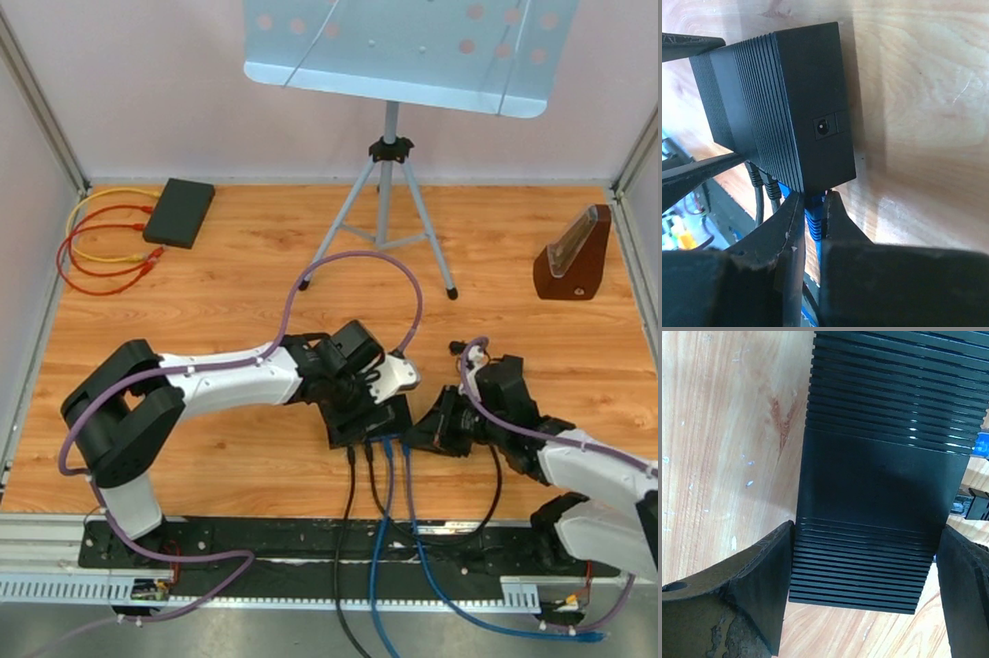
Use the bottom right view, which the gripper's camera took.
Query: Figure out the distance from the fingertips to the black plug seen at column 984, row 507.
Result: roughly 0.057 m
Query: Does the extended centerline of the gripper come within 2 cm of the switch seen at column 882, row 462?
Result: no
